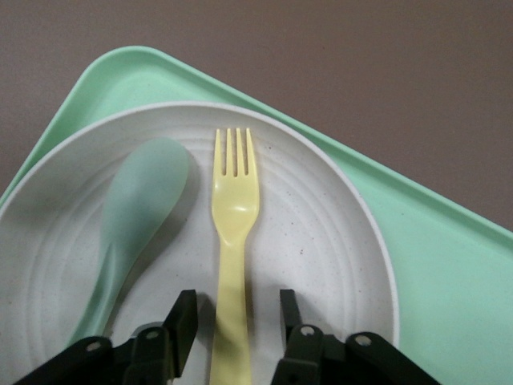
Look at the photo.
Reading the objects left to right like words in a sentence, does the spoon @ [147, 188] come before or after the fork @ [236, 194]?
before
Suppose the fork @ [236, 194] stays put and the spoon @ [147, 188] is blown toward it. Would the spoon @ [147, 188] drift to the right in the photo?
yes
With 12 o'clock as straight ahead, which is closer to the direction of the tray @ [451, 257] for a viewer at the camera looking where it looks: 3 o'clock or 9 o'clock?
3 o'clock
